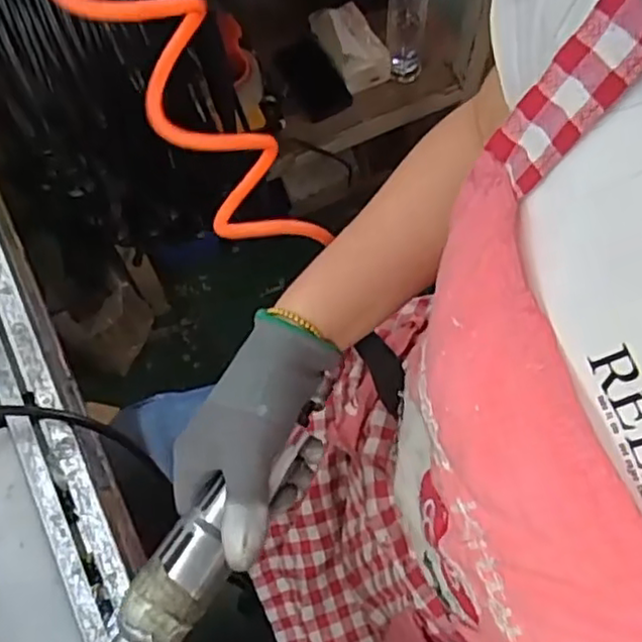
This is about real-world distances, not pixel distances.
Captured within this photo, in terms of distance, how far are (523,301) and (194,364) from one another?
1.16m

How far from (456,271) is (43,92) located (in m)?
0.63

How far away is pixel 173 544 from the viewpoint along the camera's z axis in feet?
1.26

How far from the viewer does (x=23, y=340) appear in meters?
0.55

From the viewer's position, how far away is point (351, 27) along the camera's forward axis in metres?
1.17

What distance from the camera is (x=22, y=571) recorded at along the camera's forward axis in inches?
18.95

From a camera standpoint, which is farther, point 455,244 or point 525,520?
point 455,244

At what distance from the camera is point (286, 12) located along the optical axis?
129.1cm

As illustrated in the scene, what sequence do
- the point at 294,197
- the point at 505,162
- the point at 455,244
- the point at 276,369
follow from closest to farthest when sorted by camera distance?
the point at 505,162 < the point at 455,244 < the point at 276,369 < the point at 294,197

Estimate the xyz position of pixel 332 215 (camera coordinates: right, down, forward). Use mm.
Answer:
(29, -234, 1524)

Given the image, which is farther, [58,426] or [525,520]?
[58,426]

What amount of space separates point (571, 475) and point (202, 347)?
3.826 ft

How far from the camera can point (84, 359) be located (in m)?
1.30

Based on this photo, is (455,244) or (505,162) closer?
(505,162)

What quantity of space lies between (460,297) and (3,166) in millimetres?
664

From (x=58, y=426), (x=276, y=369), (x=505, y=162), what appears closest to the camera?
(x=505, y=162)

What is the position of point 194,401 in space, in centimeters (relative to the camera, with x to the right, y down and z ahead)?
(-12.4, 8.0, 68.5)

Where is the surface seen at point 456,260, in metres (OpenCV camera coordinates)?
(0.060, -0.026, 0.295)

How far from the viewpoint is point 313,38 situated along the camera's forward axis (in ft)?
3.95

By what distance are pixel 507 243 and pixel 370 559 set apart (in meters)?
0.33

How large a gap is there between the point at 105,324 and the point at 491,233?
3.476 feet

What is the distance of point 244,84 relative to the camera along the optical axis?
1.11 meters

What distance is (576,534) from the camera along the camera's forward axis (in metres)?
0.24
